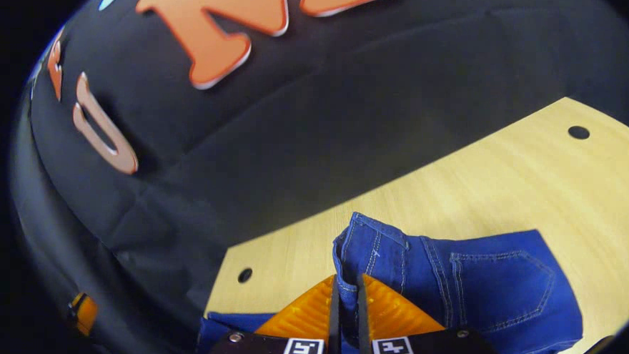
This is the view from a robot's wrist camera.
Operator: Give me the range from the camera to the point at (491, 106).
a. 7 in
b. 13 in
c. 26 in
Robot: b. 13 in
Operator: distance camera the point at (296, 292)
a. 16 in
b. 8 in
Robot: a. 16 in
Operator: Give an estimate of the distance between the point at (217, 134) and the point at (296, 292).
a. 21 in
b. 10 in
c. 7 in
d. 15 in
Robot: d. 15 in
